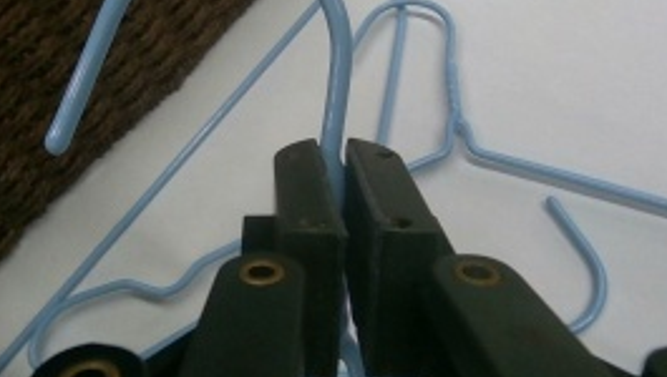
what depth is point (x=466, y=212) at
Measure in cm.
25.1 centimeters from the camera.
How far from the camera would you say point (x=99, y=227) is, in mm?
The depth is 272 millimeters.
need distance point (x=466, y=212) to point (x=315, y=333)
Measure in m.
~0.180 meters
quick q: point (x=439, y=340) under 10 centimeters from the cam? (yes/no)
yes
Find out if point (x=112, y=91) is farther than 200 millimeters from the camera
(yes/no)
yes
